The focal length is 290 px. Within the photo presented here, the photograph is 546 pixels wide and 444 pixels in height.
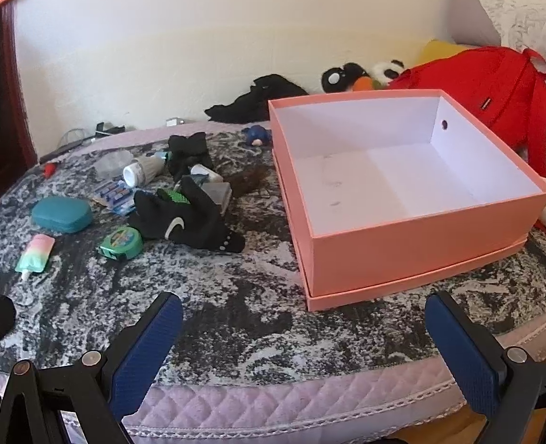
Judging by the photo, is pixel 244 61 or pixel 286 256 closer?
pixel 286 256

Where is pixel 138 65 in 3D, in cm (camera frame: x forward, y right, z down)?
(80.3, -46.6, -51.1)

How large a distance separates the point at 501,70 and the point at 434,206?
44.7 centimetres

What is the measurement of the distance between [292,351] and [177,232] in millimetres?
215

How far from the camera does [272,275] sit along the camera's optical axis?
0.36 metres

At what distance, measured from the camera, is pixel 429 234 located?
251 mm

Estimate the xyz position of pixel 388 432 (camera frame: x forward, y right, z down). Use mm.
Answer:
(235, 115, 228)

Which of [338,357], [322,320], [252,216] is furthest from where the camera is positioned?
[252,216]

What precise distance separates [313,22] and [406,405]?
3.300 feet

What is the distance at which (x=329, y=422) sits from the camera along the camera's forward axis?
224 mm

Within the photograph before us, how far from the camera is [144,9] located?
69.4 cm

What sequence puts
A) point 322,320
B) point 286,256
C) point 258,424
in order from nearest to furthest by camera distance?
1. point 258,424
2. point 322,320
3. point 286,256

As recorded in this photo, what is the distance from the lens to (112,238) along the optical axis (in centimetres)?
38.9

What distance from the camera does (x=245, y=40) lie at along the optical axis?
0.81 metres

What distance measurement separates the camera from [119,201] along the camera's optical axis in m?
0.50

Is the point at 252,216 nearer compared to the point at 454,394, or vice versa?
the point at 454,394

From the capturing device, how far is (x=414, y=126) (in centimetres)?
51.2

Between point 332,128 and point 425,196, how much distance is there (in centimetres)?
20.4

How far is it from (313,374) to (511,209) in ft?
0.92

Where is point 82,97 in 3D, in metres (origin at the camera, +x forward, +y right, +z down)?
(0.823, -0.707, -0.433)

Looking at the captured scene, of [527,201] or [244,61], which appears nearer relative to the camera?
[527,201]

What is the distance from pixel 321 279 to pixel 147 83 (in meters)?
0.91

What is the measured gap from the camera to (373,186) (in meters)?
0.48
